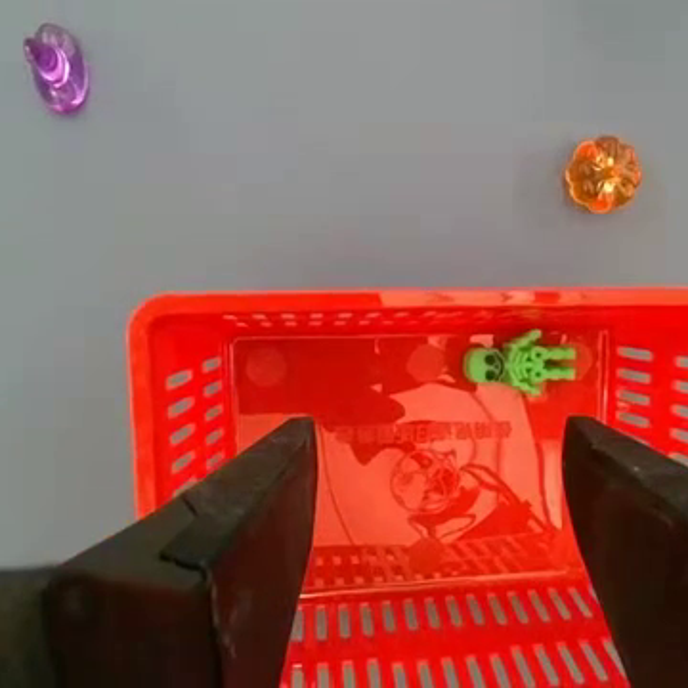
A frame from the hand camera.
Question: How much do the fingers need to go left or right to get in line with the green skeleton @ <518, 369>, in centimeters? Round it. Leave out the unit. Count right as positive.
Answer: 3

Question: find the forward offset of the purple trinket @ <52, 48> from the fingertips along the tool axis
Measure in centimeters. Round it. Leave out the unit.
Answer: 10

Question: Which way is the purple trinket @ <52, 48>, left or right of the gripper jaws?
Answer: left

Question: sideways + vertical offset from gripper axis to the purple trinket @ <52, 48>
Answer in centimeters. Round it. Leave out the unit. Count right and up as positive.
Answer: [-11, 7]

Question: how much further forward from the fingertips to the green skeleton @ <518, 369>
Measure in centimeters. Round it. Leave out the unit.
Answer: 8

